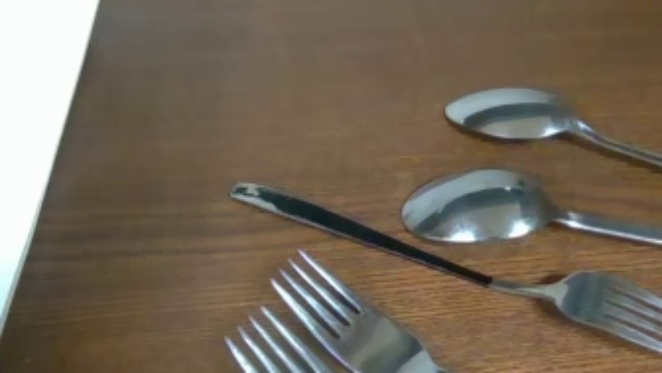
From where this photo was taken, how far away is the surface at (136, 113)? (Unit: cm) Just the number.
34
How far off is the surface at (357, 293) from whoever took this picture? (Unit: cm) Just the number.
26
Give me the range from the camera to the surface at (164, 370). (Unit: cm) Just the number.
24
